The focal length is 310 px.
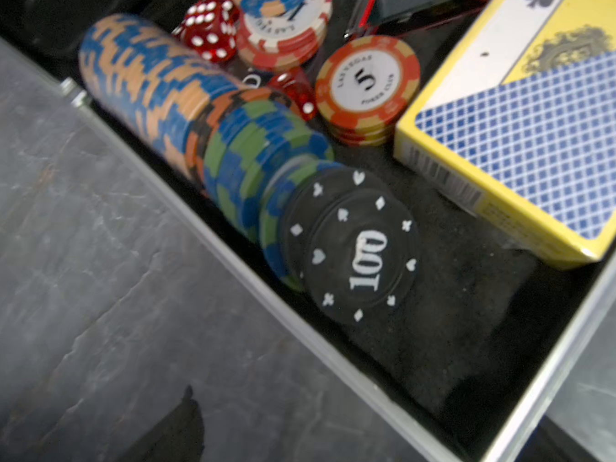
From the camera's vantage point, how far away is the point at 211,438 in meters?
0.118

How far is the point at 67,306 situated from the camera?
16.2cm

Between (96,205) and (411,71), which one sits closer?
(411,71)

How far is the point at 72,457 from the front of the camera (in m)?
0.135

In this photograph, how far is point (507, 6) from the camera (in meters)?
0.106

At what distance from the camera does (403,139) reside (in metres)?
0.109

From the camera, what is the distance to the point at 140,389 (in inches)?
5.30

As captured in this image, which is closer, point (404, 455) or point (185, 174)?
point (404, 455)

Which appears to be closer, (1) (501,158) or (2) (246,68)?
(1) (501,158)

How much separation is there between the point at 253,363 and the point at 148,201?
0.096m

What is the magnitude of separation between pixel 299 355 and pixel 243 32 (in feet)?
0.448

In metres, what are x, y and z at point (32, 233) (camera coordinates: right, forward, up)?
(-0.147, 0.186, -0.002)

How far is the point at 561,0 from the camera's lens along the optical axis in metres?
0.099

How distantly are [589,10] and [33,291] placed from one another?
0.263 metres

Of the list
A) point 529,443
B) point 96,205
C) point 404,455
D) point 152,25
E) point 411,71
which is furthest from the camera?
point 96,205

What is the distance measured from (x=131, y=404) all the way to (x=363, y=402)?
97 millimetres

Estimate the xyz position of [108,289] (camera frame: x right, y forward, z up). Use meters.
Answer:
(-0.093, 0.157, -0.027)

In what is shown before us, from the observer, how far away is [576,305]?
3.03 inches

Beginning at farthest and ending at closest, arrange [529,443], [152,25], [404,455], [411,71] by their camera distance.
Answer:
[152,25], [411,71], [404,455], [529,443]

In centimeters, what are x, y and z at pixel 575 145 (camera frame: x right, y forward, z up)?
(8.1, 8.4, 2.4)

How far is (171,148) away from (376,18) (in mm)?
103

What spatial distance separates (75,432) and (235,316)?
0.267ft

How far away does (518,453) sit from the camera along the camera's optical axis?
0.228 feet
